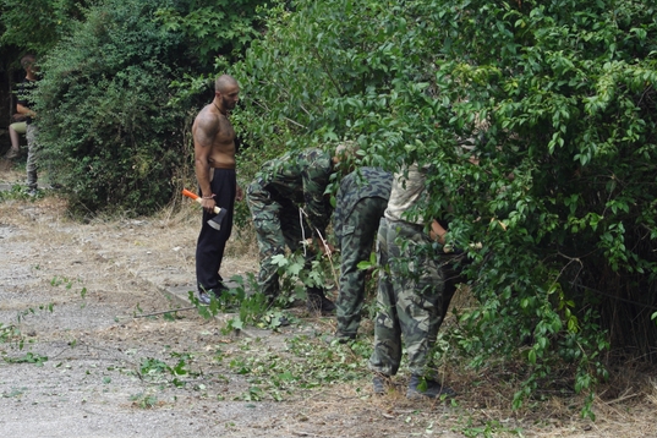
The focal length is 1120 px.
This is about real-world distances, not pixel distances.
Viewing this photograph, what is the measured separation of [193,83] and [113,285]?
304cm

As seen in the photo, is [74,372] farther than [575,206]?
Yes

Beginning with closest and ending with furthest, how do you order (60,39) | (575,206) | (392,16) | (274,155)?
(575,206) → (392,16) → (274,155) → (60,39)

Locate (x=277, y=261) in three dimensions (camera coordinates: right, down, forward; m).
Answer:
(-0.38, 0.31, 8.28)

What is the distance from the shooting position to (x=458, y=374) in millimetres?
6476

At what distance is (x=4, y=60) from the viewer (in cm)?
2139

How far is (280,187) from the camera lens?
8645 mm

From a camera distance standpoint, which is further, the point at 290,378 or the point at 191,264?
the point at 191,264

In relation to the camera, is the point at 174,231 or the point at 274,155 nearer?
the point at 274,155

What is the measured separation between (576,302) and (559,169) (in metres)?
0.79

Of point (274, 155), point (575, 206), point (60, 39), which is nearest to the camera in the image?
point (575, 206)

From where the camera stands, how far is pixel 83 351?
7.55 metres

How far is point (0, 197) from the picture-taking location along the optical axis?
15990 mm

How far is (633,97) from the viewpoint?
5.52 meters

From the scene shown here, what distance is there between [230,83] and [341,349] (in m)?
2.54

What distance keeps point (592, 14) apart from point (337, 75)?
2.99m

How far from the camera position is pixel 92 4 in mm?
15049

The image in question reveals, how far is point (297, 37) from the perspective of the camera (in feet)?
28.1

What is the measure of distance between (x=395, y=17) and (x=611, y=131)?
166 centimetres

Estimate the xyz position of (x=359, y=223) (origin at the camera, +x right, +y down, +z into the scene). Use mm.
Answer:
(201, 28, 7371)

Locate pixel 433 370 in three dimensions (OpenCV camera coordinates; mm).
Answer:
(593, 852, 6362)

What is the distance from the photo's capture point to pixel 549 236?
5.83 metres

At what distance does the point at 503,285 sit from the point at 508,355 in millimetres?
549
